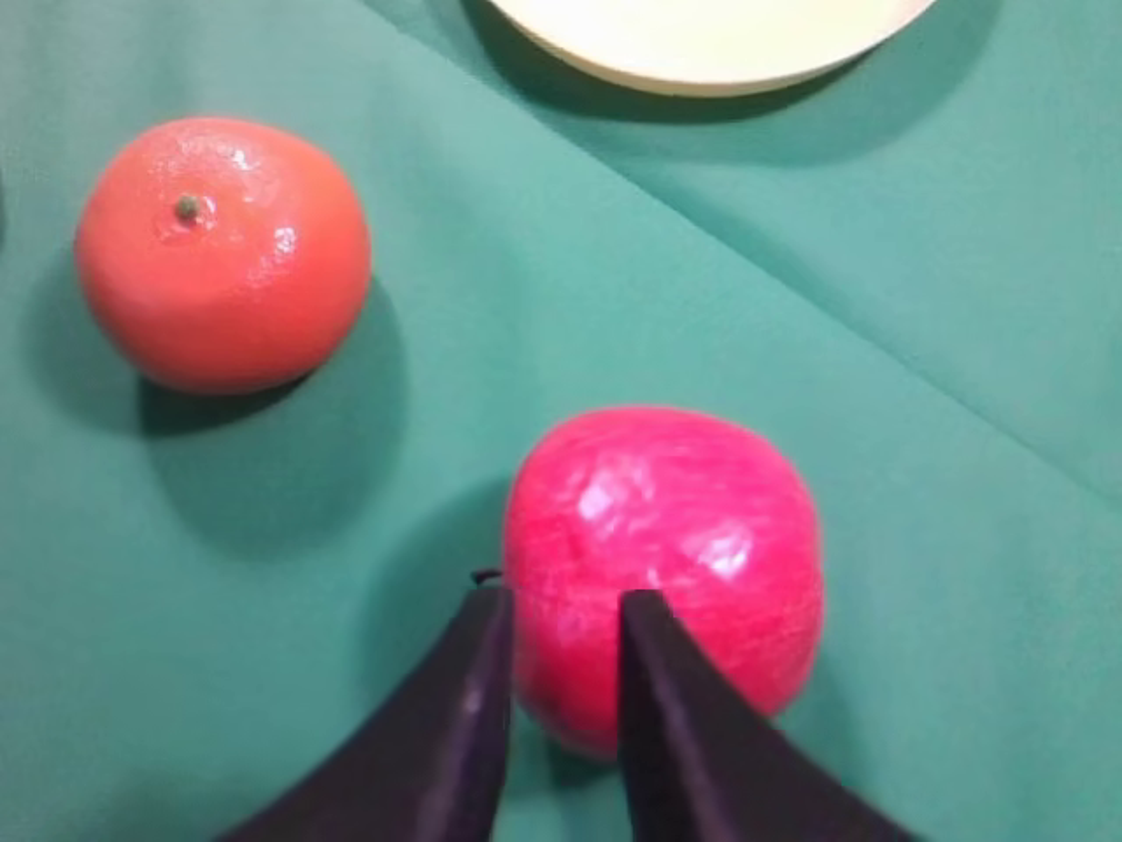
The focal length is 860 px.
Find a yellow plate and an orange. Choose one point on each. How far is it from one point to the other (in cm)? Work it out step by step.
Yellow plate: pixel (710, 42), depth ≈ 26.1 cm
Orange: pixel (221, 251), depth ≈ 19.4 cm
Gap in the image plane ≈ 14.3 cm
Depth gap = 26.1 - 19.4 = 6.7 cm
Distance = √(gap in the image plane² + depth gap²) = √(14.3² + 6.7²) = 15.8 cm
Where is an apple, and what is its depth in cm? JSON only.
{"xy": [667, 565], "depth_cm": 16.4}
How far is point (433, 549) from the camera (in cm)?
24.0
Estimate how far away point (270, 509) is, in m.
0.243
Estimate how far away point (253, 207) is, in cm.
19.6
